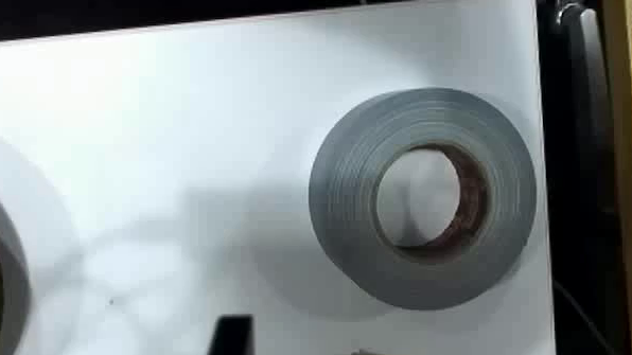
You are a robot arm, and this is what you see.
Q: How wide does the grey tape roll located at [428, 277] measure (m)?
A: 0.159 m
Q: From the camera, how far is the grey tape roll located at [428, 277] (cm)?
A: 52.7 cm
